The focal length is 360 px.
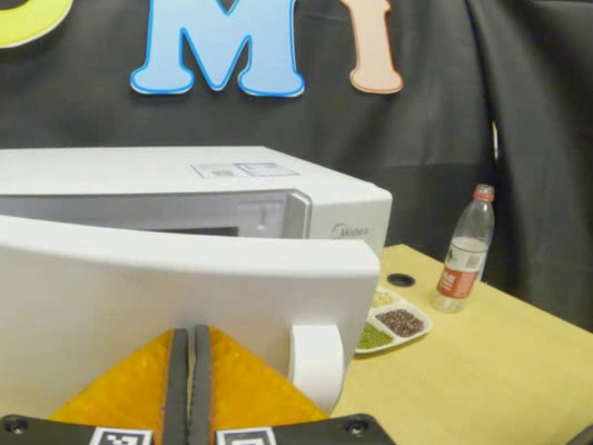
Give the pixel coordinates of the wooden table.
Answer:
(505, 387)

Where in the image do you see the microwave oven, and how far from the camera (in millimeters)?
[195,181], 268 millimeters

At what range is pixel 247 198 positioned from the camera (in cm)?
26.6

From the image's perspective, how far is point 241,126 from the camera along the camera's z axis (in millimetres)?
662

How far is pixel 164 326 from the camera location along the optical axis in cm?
14.1

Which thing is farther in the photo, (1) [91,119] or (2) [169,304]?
(1) [91,119]

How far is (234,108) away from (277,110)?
96mm

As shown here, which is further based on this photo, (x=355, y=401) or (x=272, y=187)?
(x=355, y=401)

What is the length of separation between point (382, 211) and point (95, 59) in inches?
21.65

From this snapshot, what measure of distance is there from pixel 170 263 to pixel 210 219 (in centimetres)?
12.7

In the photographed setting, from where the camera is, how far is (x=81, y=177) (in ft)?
0.814

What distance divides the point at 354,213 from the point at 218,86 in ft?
1.558

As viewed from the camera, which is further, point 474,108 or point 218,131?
point 474,108

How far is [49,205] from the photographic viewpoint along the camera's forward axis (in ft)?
0.646

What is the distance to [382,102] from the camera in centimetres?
82.4

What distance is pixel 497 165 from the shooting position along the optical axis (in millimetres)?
1017

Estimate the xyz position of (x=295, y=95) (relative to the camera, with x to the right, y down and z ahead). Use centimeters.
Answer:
(0.7, -29.9, 70.5)

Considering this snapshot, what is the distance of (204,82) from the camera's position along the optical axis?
600 mm

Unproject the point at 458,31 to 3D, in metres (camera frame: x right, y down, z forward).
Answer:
(0.576, -0.633, 0.907)

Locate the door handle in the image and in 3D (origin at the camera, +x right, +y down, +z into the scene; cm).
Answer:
(316, 364), at (1.2, 6.6, 13.7)
